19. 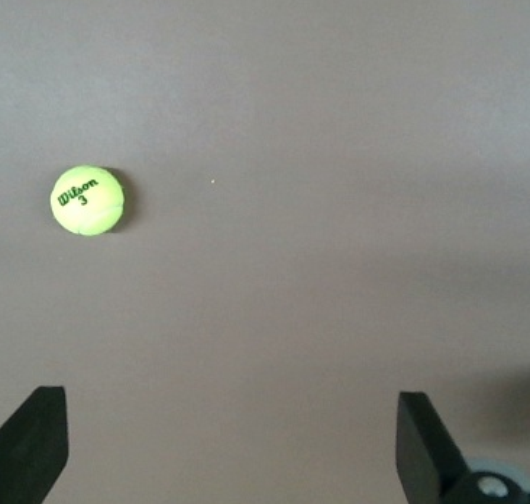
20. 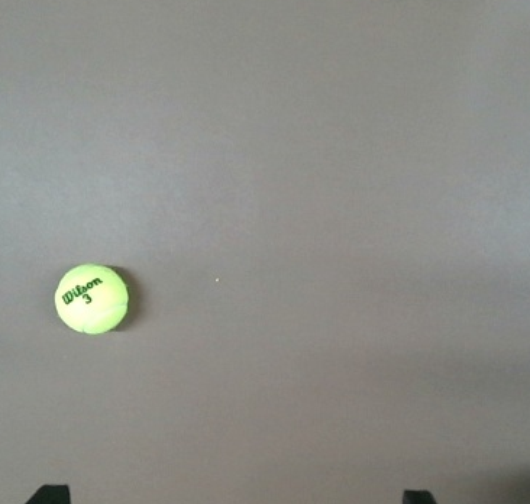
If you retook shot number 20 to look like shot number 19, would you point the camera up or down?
Down.
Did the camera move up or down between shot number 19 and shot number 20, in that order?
Up.
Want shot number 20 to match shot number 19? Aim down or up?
Down.
